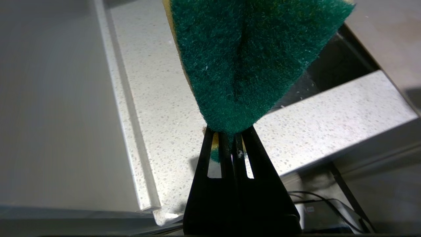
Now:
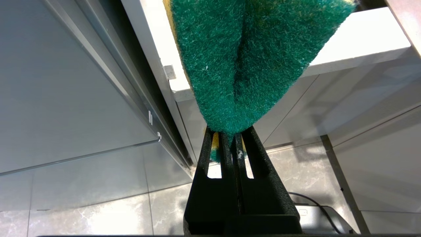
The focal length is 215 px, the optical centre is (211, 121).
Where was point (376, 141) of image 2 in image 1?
[387, 173]
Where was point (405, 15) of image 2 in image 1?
[401, 79]
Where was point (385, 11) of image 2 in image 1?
[379, 77]
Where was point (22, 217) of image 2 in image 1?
out of view
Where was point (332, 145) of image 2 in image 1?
[339, 173]
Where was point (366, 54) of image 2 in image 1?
[371, 137]
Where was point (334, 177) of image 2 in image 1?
[349, 209]
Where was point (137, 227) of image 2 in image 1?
out of view
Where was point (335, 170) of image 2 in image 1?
[348, 200]
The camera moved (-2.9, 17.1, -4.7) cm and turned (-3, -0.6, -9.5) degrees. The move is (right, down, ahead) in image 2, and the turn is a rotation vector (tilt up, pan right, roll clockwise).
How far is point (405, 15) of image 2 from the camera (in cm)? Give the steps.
Same point in image 1: (401, 79)
Lens distortion: small
Corrected for the turn = (401, 79) rotated by (3, 0.6, 9.5) degrees = (412, 100)
Shift in y = 100 - 15 = 85 px
Pixels from centre = 100 - 121 = -21 px
Depth = (focal length * move down - pixels from centre * move ahead) / shift = (215 * 17.1 - (-21) * (-4.7)) / 85 = (3676.5 - 98.7) / 85 = 3577.8 / 85 = 42.1 cm
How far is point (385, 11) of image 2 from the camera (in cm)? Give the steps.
Same point in image 1: (379, 77)
Lens distortion: small
Corrected for the turn = (379, 77) rotated by (3, 0.6, 9.5) degrees = (390, 94)
Shift in y = 94 - 11 = 83 px
Pixels from centre = 94 - 121 = -27 px
Depth = (focal length * move down - pixels from centre * move ahead) / shift = (215 * 17.1 - (-27) * (-4.7)) / 83 = (3676.5 - 126.9) / 83 = 3549.6 / 83 = 42.8 cm
